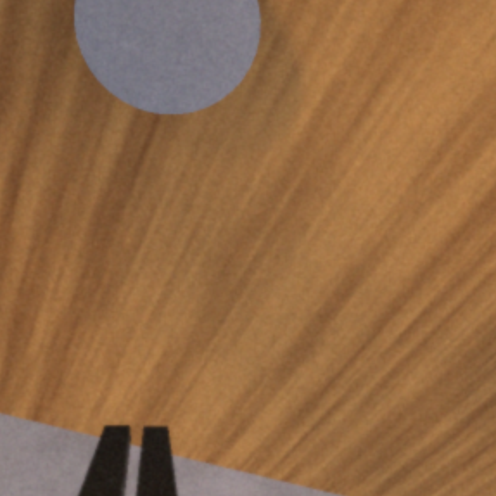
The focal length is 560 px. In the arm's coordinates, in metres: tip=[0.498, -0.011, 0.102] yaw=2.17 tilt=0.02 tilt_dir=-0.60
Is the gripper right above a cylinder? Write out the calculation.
Cylinder: pixel (168, 12)
Where the gripper would land: (171, 168)
Error right in the image ≈ 0.002 m
Error up in the image ≈ 0.053 m
Image right, in the arm's axes = (cos(yaw), sin(yaw)) = (cos(2.17), sin(2.17)) = (-0.564, 0.826)
Image up, in the arm's axes = (-sin(yaw), cos(yaw)) = (-0.826, -0.564)
Move = error right * image right + error up * image up = 0.002 * (-0.564, 0.826) + 0.053 * (-0.826, -0.564) = (-0.045, -0.028) m
Target = tip + move = (0.498, -0.011) + (-0.045, -0.028) = (0.453, -0.039) m
Distance to move = sqrt((-0.045)^2 + (-0.028)^2) = 0.053 m
Lined up (within 0.02 m)? 0.053 >= 0.02, so no
